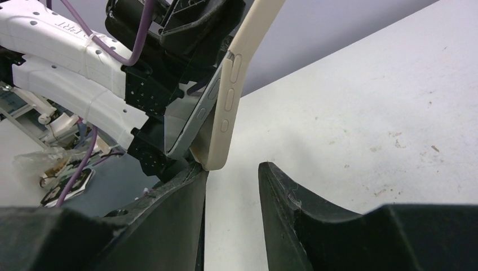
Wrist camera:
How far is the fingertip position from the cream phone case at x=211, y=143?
~37 mm.

